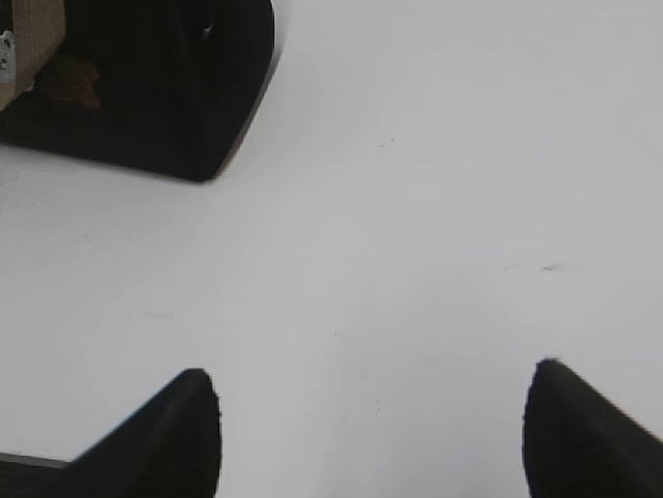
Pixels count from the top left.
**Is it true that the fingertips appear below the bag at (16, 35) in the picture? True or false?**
true

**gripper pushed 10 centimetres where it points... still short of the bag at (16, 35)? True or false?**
true

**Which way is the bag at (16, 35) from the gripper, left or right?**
left

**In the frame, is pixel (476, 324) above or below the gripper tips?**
above

